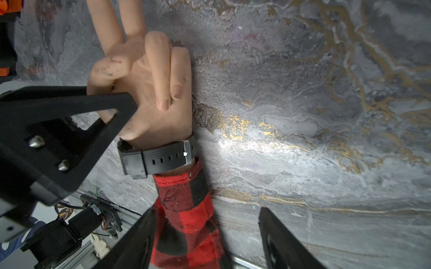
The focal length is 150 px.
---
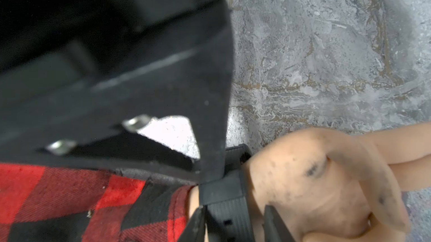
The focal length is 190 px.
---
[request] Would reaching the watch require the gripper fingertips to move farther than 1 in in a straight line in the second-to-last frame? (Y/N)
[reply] Y
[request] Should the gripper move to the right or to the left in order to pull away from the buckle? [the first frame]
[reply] Right
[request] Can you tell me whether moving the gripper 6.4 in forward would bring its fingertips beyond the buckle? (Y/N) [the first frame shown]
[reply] Y
